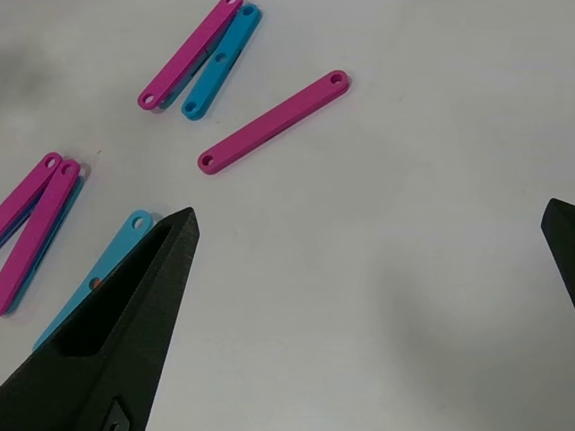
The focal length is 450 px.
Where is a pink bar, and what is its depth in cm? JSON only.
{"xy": [321, 92], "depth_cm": 32.9}
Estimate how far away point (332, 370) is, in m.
0.260
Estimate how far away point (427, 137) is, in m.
0.307
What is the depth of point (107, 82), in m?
0.397
